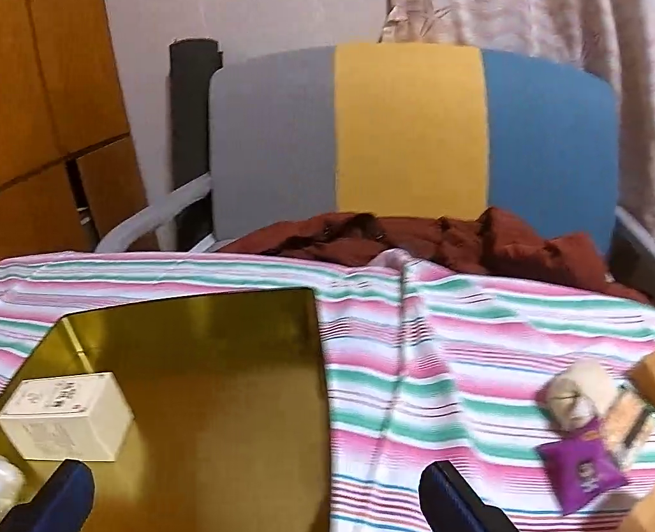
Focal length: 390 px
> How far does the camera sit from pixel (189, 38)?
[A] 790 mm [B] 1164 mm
B
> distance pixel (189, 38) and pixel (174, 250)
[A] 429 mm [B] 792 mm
B
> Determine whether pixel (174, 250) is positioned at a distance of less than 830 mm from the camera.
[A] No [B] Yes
A
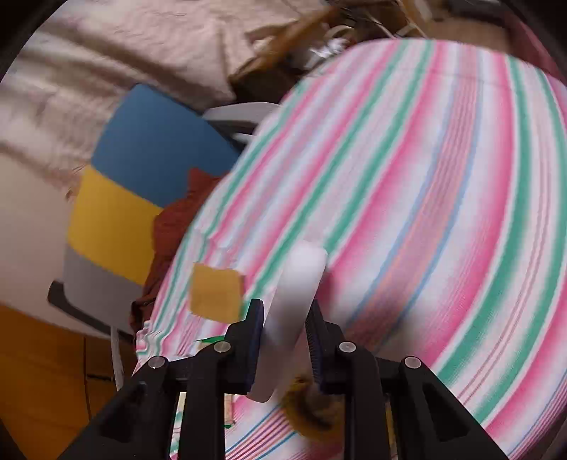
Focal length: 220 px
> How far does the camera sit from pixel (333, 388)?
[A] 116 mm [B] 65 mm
B
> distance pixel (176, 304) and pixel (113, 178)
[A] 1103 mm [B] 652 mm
B
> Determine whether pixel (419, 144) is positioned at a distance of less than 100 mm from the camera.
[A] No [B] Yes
A
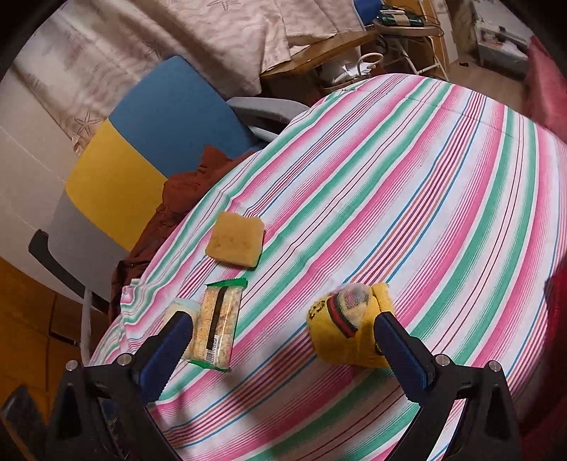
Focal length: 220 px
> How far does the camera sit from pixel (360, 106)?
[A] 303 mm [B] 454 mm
A
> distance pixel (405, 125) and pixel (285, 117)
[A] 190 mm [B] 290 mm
B
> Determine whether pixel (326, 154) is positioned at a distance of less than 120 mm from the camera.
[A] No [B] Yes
A
